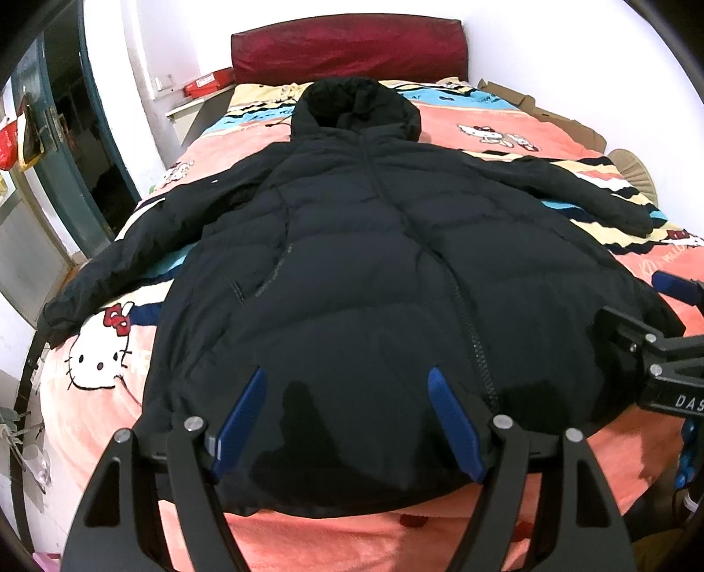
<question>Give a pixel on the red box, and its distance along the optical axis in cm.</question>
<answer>(206, 83), 100 cm</answer>
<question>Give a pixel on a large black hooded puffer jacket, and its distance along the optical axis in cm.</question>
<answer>(352, 263), 20 cm</answer>
